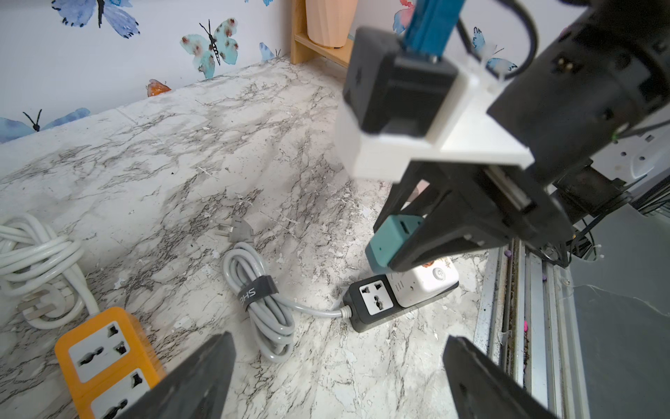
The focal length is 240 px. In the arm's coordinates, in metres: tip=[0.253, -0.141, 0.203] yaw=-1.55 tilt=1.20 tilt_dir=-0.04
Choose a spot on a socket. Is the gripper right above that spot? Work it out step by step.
Socket: pixel (103, 348)
Spot straight below the gripper: (307, 399)
Error right in the picture ≈ -0.183 m
Error up in the picture ≈ 0.028 m
Picture right, in the arm's axes = (cos(yaw), sin(yaw)) = (cos(-1.55), sin(-1.55)) = (0.021, -1.000)
Picture up, in the arm's axes = (-sin(yaw), cos(yaw)) = (1.000, 0.021)
Move = error right · picture right + error up · picture up = -0.183 · (0.021, -1.000) + 0.028 · (1.000, 0.021) = (0.024, 0.184) m
Target = tip + move = (0.253, -0.141) + (0.024, 0.184) = (0.277, 0.043) m
Distance to move = √(0.024² + 0.184²) = 0.186 m
Lined up (within 0.02 m)? 0.186 ≥ 0.02, so no
